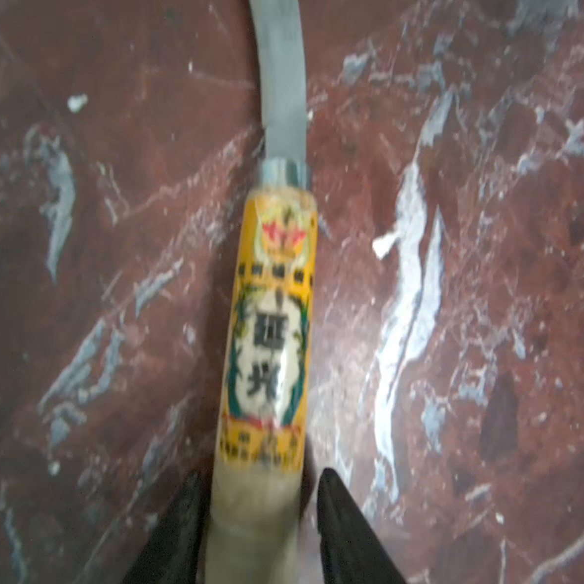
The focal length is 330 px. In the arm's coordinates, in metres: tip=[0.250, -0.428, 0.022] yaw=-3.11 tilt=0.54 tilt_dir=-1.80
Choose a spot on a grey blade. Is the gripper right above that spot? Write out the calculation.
Grey blade: pixel (286, 83)
Where the gripper would land: (261, 483)
Offset right in the image: about 0.009 m
Offset up in the image: about 0.112 m
Image right, in the arm's axes = (cos(yaw), sin(yaw)) = (cos(-3.11), sin(-3.11)) = (-1.000, -0.032)
Image up, in the arm's axes = (-sin(yaw), cos(yaw)) = (0.032, -1.000)
Move = offset right * image right + offset up * image up = 0.009 * (-1.000, -0.032) + 0.112 * (0.032, -1.000) = (-0.005, -0.112) m
Goal = tip + move = (0.250, -0.428) + (-0.005, -0.112) = (0.245, -0.540) m
Distance to move = sqrt((-0.005)^2 + (-0.112)^2) = 0.112 m
Lined up (within 0.02 m)? 0.112 >= 0.02, so no
